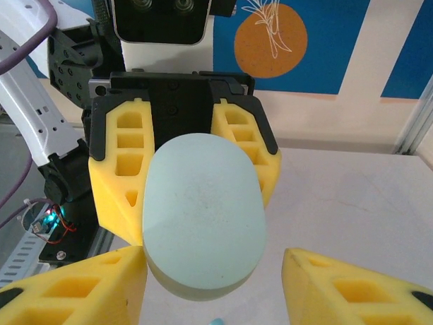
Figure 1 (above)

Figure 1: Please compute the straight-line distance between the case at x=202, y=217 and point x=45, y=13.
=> 27.5 cm
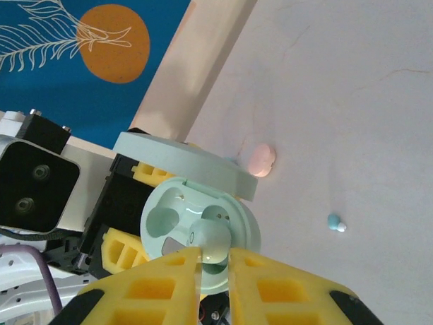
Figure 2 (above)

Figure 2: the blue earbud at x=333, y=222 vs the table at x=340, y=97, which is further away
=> the table
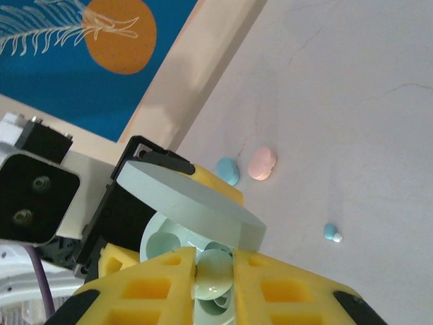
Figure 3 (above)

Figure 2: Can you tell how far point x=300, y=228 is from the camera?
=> 42.6 cm
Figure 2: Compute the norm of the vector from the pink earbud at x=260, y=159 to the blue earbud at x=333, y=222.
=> 17.1 cm
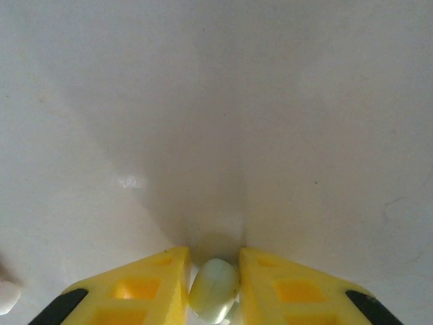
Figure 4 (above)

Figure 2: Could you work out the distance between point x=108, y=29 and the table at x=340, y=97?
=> 48.4 cm
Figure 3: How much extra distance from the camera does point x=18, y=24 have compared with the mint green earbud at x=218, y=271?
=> 39.7 cm
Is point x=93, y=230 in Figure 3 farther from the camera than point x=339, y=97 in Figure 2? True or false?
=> false
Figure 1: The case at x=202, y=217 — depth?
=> 8.5 cm
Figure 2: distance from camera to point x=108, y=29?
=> 57.8 cm
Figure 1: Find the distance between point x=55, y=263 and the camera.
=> 42.2 cm
